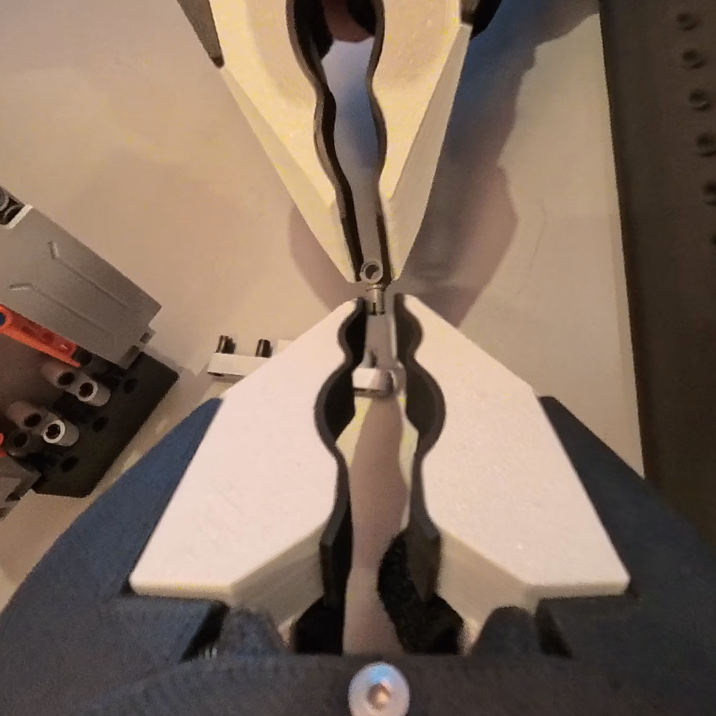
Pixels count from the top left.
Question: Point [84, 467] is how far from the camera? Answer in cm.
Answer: 18.3 centimetres

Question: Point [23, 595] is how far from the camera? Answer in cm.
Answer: 6.5 centimetres

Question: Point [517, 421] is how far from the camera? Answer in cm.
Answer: 8.8 centimetres

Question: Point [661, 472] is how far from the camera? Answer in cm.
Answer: 15.5 centimetres

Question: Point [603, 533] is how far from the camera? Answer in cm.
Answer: 6.8 centimetres

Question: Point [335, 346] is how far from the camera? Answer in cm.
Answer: 11.0 centimetres

